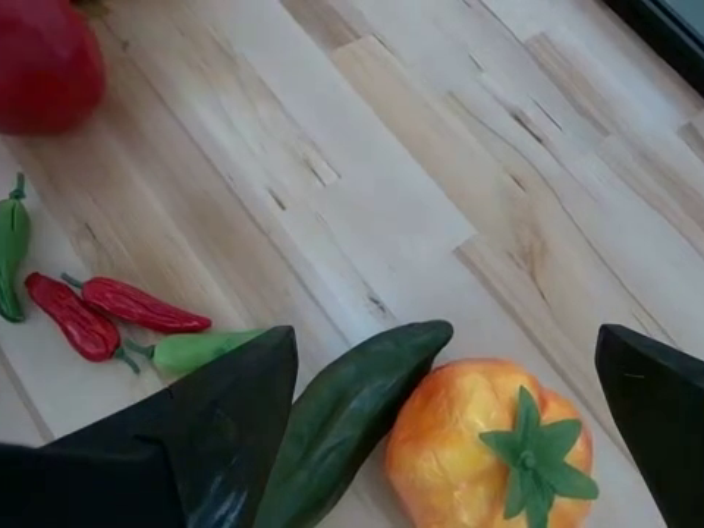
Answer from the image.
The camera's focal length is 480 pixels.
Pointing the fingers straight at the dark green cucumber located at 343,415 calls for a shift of 37 millimetres left and 71 millimetres down.
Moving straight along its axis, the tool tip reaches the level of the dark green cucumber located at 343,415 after 66 millimetres.
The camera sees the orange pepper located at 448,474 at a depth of 166 millimetres.
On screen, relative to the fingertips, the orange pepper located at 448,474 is lower.
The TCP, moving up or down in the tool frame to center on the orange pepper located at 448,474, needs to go 71 millimetres down.
